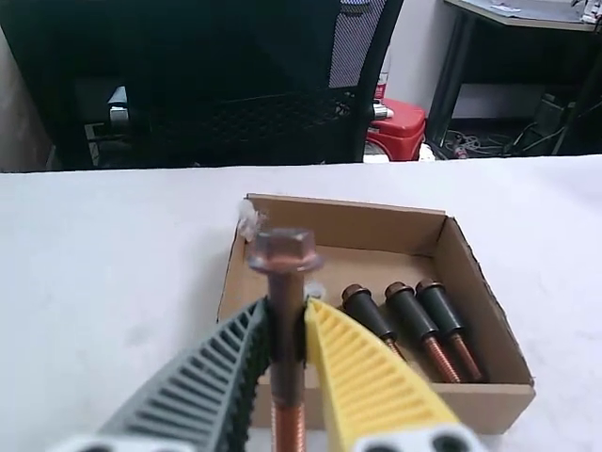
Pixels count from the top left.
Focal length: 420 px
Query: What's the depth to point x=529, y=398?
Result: 19.7 cm
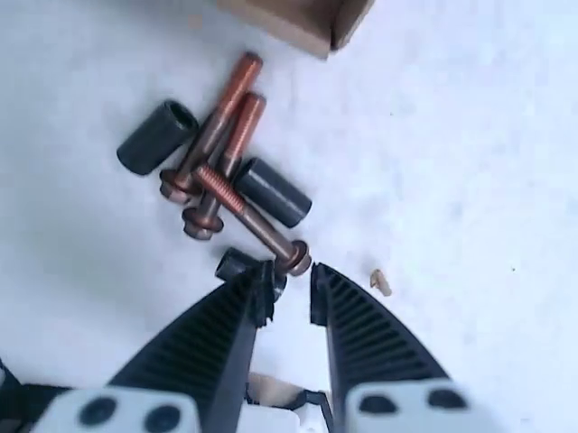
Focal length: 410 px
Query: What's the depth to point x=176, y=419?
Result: 7.2 cm
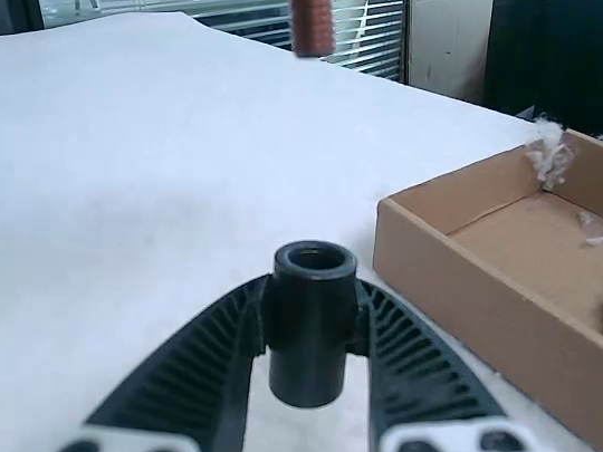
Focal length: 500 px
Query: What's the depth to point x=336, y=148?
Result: 37.0 cm
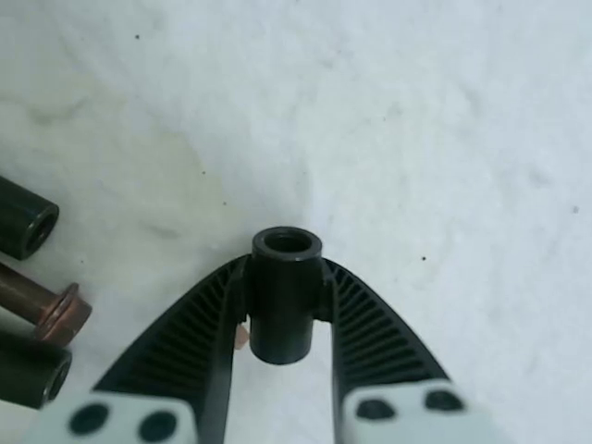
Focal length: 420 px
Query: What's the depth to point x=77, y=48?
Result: 12.3 cm
